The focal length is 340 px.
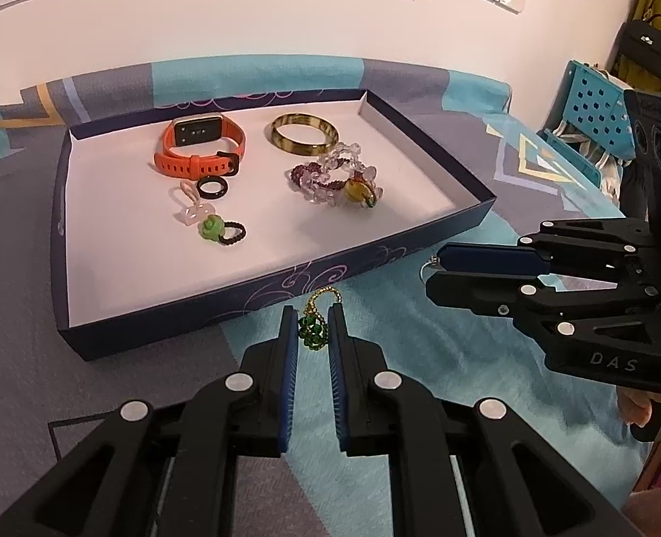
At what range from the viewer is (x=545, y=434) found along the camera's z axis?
159 millimetres

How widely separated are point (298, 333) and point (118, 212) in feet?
0.53

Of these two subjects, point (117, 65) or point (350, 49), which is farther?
point (350, 49)

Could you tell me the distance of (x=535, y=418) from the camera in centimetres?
16.6

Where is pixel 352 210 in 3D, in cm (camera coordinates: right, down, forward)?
(1.6, -4.1, 24.2)

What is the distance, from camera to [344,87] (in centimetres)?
37.8

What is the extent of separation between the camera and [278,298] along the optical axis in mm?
178

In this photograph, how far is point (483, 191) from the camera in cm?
25.3

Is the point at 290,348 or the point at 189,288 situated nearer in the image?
the point at 290,348

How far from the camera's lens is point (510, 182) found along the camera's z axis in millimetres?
329

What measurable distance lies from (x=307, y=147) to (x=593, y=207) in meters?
0.39

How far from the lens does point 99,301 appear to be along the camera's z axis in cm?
15.2

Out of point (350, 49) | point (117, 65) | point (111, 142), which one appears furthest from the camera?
point (350, 49)

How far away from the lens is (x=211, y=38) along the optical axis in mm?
277

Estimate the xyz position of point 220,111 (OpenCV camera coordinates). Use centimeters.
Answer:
(-9.4, -13.4, 26.1)

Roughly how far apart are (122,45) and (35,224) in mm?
198

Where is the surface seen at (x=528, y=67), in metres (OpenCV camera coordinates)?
(0.432, -0.407, 0.544)

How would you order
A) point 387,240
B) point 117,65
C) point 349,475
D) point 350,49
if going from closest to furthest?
1. point 349,475
2. point 387,240
3. point 117,65
4. point 350,49

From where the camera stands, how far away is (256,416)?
0.07 m

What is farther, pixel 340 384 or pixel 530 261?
pixel 530 261

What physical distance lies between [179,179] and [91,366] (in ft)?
0.48

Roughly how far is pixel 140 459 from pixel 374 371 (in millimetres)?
63

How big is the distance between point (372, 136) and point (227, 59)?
0.17 metres
